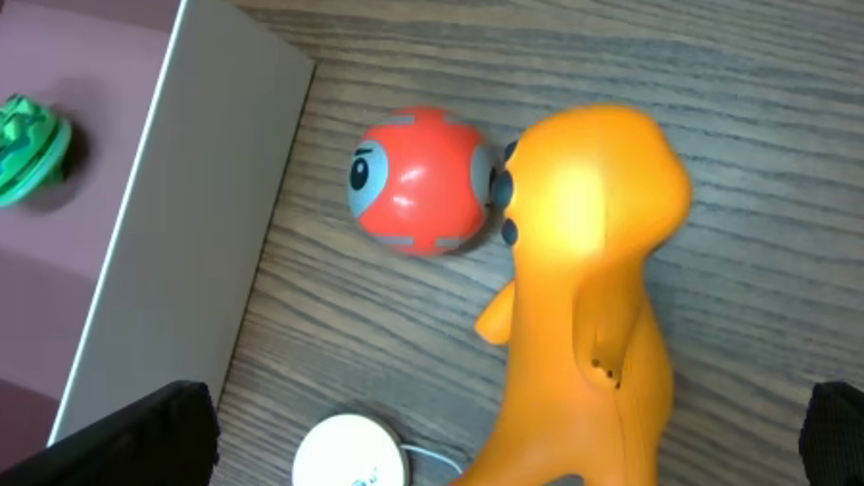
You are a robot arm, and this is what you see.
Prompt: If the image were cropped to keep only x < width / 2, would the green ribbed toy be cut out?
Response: No

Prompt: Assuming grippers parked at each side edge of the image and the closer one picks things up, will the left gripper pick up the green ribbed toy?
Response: Yes

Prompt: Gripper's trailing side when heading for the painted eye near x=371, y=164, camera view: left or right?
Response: Right

